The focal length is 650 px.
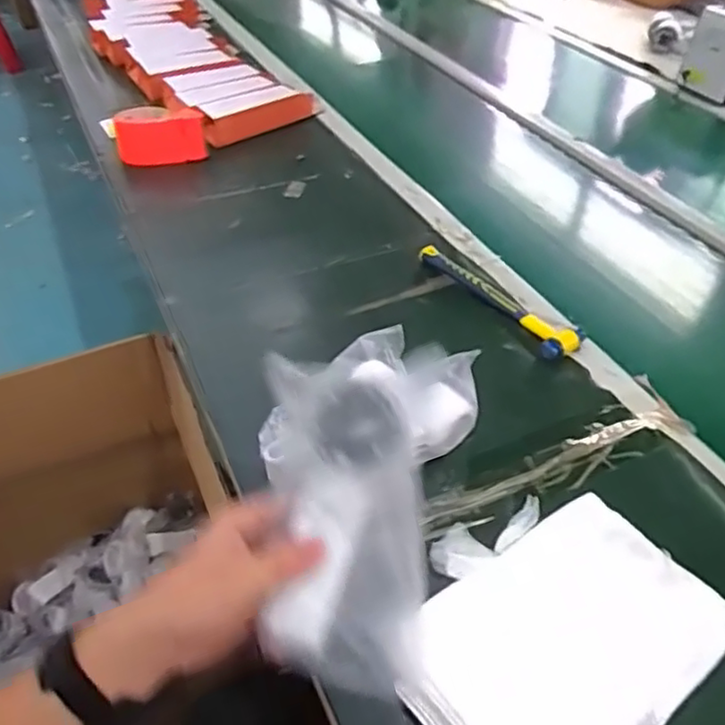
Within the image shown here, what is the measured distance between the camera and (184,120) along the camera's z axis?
1.06 m

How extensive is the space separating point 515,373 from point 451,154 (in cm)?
143.3

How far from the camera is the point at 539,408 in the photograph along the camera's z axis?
70.6 cm

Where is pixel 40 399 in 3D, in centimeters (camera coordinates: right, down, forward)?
(-44.4, 5.0, 88.5)

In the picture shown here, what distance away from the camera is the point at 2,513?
3.334 feet

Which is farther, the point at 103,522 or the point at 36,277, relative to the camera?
the point at 36,277

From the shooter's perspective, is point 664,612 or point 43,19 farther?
point 43,19

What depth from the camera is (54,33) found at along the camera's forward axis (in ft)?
4.94

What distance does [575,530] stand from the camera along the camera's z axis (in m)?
0.54

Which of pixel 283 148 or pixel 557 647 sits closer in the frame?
pixel 557 647

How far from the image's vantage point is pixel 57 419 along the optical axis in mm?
913

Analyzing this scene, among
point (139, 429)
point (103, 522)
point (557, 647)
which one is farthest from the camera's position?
point (103, 522)

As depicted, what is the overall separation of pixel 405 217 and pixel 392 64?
44.70 inches

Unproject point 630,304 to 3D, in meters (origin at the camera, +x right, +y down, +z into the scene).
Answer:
(0.887, -0.192, 2.196)

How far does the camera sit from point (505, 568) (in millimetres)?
521

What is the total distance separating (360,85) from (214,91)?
88.2cm

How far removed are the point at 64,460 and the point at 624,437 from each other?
2.620 feet

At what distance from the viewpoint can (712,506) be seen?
60.0 centimetres

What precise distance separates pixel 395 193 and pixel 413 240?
12.8 cm

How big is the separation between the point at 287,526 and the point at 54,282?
6.535 feet

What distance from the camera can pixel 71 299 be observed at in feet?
6.97

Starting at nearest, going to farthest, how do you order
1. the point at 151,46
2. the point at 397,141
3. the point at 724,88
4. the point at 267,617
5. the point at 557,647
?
the point at 267,617, the point at 557,647, the point at 724,88, the point at 151,46, the point at 397,141

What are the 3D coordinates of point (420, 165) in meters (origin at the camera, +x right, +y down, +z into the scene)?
(0.182, -0.620, 2.071)
